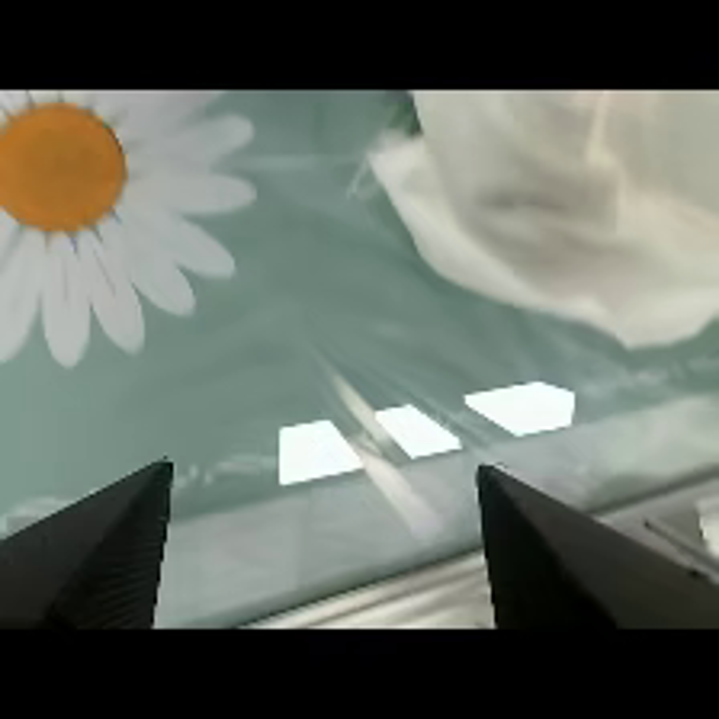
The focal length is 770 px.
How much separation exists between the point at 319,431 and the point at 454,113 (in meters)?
0.128

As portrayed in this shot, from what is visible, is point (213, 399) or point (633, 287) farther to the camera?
point (633, 287)

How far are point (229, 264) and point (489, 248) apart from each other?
0.109 metres

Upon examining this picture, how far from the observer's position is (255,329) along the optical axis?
0.271 meters

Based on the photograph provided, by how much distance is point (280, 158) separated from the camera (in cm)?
25.5

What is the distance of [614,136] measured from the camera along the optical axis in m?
0.317

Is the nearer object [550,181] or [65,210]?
[65,210]

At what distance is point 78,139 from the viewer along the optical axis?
224 mm

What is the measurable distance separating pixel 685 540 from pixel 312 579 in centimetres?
21.9

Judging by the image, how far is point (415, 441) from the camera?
12.75 inches

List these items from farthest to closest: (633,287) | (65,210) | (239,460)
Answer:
1. (633,287)
2. (239,460)
3. (65,210)

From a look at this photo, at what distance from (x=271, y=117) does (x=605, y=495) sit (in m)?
0.263

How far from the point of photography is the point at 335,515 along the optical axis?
31.8 cm

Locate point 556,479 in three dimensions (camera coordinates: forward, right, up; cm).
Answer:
(37.6, 10.8, -5.3)

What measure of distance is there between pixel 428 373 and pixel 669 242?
135mm

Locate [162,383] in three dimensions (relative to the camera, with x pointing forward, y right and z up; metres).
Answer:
(0.261, -0.059, -0.004)

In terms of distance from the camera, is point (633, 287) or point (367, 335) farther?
point (633, 287)

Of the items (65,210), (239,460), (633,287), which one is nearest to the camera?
(65,210)

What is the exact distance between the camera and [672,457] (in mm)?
413

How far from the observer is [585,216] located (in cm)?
32.4

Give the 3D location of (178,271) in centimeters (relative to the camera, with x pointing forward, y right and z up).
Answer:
(25.1, -5.1, 3.3)

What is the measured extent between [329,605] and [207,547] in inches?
2.75

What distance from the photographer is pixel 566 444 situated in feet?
1.212
